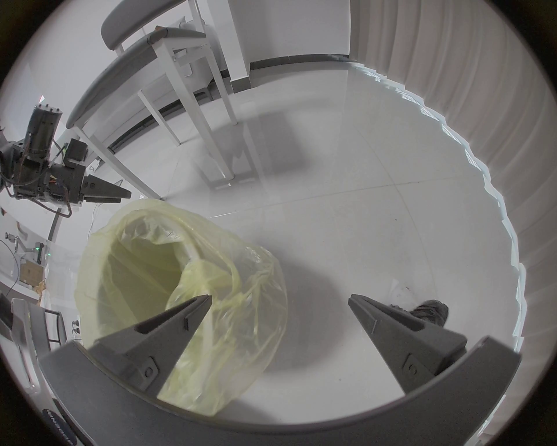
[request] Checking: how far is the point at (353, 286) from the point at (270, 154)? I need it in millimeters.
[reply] About 476 mm, straight-line.
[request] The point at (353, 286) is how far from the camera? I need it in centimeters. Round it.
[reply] About 30 cm.
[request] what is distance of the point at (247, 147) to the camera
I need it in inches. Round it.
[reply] It's 21 in away.
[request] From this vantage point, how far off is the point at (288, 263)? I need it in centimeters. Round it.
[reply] About 35 cm from the camera.
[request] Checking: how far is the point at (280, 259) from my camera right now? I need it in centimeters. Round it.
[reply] Around 35 cm.
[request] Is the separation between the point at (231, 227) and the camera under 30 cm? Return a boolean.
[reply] False
